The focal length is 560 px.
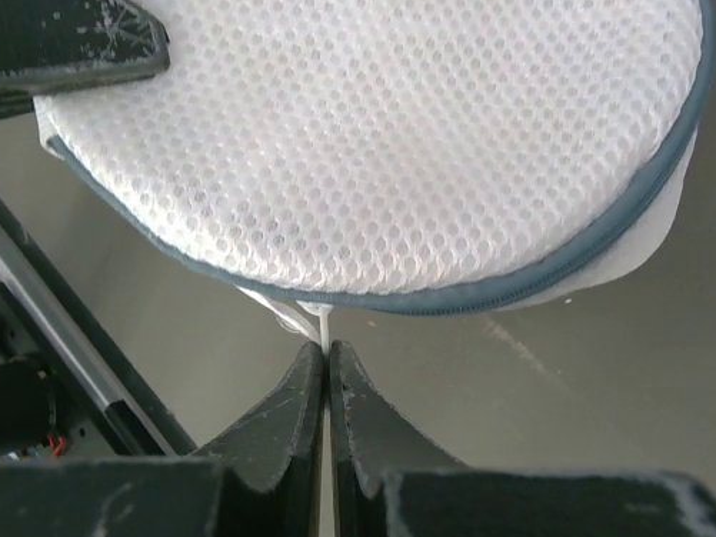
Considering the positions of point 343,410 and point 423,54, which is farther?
point 423,54

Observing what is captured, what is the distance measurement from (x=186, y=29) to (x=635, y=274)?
0.184 meters

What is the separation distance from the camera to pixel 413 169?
13.8 cm

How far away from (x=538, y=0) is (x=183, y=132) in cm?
10.0

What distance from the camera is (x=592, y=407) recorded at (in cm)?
23.2

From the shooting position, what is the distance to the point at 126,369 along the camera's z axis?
373 mm

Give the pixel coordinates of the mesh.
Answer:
[386, 102]

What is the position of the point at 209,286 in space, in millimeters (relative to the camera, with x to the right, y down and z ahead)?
(-87, 11, 327)

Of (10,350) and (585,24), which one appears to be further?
(10,350)

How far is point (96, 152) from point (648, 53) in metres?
0.138

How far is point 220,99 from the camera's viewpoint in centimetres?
13.6

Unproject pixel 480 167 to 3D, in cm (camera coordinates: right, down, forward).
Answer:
(3.0, -2.5, 13.9)

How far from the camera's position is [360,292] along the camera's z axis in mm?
129

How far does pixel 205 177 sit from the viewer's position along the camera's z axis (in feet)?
0.425

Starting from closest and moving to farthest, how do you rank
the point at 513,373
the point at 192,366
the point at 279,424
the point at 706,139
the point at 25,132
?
the point at 279,424 < the point at 706,139 < the point at 513,373 < the point at 192,366 < the point at 25,132

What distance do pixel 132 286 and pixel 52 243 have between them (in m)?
0.088

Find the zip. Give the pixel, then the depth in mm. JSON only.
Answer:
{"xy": [529, 289], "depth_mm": 135}

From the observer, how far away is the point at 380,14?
0.481ft

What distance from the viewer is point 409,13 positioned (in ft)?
0.485
